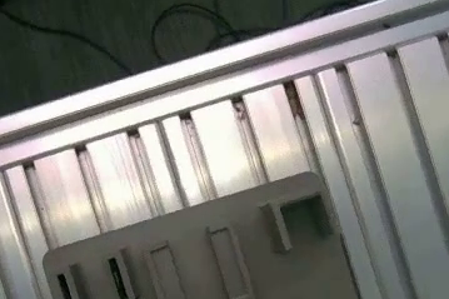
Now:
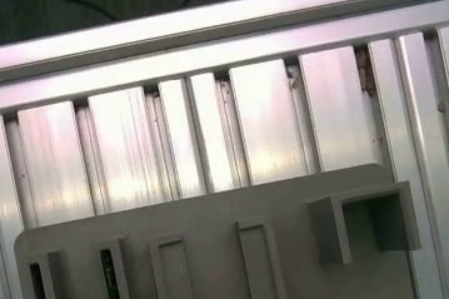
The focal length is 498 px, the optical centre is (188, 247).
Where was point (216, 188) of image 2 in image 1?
[190, 202]
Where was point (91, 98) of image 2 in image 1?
[88, 144]
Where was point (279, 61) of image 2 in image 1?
[228, 101]
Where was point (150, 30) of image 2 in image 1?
[127, 88]
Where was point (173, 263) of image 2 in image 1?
[163, 263]
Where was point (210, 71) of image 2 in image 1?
[176, 115]
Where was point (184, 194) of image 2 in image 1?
[166, 209]
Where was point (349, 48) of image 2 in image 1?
[280, 85]
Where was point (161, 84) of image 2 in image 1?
[140, 128]
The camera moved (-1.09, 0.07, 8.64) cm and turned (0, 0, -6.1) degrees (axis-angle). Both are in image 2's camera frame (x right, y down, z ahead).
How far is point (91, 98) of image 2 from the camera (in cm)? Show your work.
In image 1: (88, 144)
Lens distortion: small
With the camera's turn undone = (88, 144) rotated by (0, 0, 6.1) degrees = (100, 134)
Disparity in y = 134 - 98 = 36 px
Pixels from centre = 134 - 247 = -113 px
Depth = (focal length * move down - pixels from centre * move ahead) / disparity = (498 * 0.07 - (-113) * 8.64) / 36 = (34.86 - (-976.32)) / 36 = 1011.18 / 36 = 28.1 cm
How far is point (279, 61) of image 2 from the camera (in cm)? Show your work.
In image 1: (228, 101)
Lens distortion: small
With the camera's turn undone = (228, 101) rotated by (0, 0, 6.1) degrees = (243, 106)
Disparity in y = 106 - 61 = 45 px
Pixels from centre = 106 - 247 = -141 px
Depth = (focal length * move down - pixels from centre * move ahead) / disparity = (498 * 0.07 - (-141) * 8.64) / 45 = (34.86 - (-1218.24)) / 45 = 1253.1 / 45 = 27.8 cm
